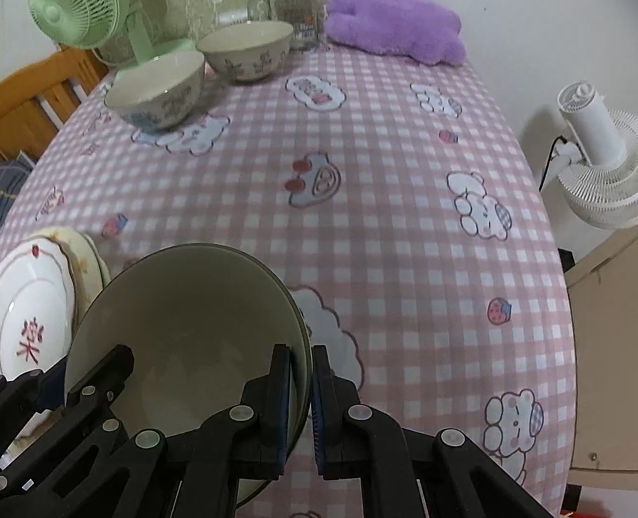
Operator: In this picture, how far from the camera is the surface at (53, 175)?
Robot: 28.1 cm
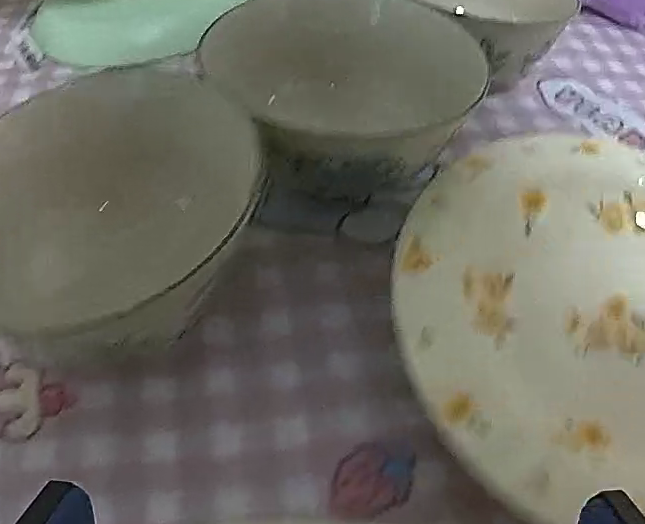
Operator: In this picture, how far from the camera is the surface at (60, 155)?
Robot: 23.0 cm
